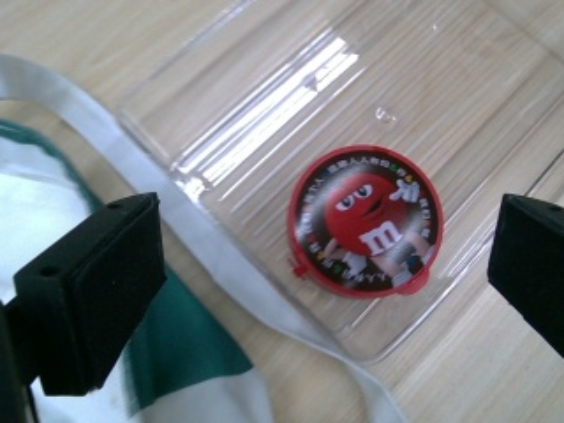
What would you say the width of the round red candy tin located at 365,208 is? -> about 6.3 centimetres
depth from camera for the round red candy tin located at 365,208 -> about 15.7 centimetres
